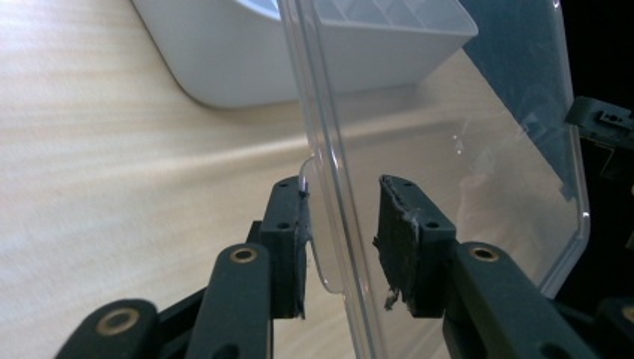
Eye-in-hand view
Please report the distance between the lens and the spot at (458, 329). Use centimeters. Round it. About 7 centimeters from the camera.
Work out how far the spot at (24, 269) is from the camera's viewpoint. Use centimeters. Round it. Estimated at 12 centimeters.
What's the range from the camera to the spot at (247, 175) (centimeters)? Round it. About 20 centimeters from the camera.
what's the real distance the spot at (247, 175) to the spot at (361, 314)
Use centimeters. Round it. approx 13 centimeters
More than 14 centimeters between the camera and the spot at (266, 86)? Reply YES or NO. YES
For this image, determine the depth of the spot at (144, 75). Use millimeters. 193 millimeters.
